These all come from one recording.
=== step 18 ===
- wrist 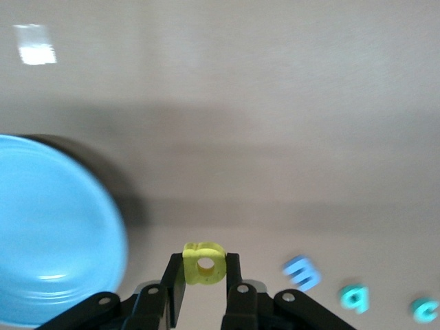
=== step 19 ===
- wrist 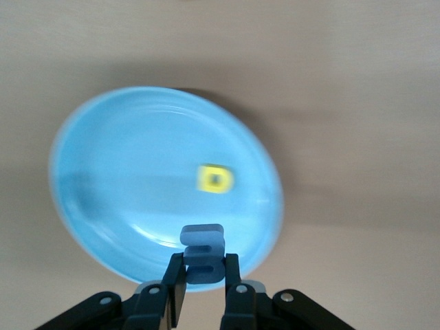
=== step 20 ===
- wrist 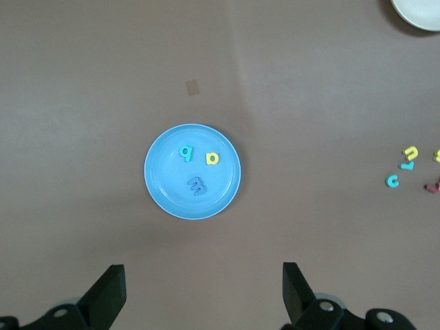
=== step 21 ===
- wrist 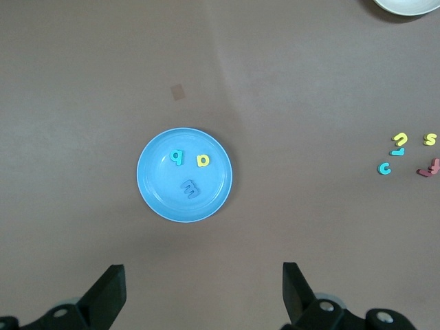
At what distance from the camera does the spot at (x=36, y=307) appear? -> Its depth is about 620 mm.
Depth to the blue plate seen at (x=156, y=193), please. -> Somewhere near 571 mm.
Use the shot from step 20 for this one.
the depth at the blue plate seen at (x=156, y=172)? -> 559 mm, roughly.
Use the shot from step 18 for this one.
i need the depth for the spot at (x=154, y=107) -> It's about 236 mm away.
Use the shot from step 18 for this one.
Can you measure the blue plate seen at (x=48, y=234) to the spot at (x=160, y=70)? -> I get 197 mm.
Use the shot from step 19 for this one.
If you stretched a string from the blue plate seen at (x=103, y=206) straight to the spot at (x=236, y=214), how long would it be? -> It comes to 130 mm.
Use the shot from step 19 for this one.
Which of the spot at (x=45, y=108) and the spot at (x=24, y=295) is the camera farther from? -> The spot at (x=24, y=295) is farther.
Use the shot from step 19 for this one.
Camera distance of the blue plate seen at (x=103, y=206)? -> It's about 259 mm away.
